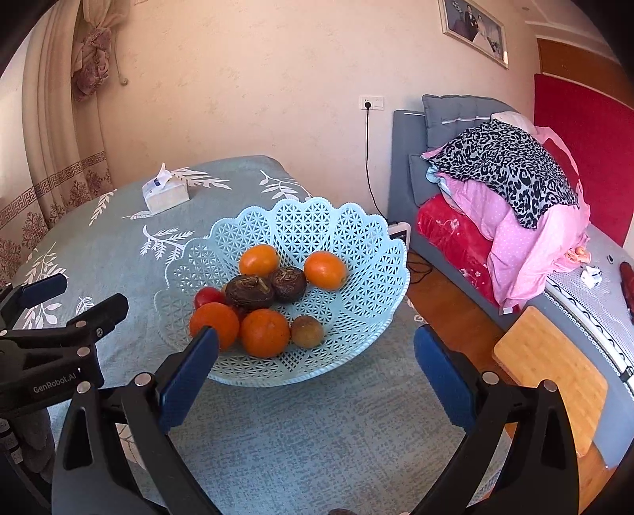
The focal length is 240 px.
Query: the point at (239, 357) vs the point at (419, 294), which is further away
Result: point at (419, 294)
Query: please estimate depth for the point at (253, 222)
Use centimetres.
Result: 28.1
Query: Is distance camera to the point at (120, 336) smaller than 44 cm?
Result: yes
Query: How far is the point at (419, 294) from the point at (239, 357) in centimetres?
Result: 124.7
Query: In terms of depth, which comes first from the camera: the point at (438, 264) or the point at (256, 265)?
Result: point at (256, 265)
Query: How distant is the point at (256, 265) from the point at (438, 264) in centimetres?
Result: 135.9
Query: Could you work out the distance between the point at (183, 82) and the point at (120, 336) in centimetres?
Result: 125.0
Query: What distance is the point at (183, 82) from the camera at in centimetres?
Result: 84.4
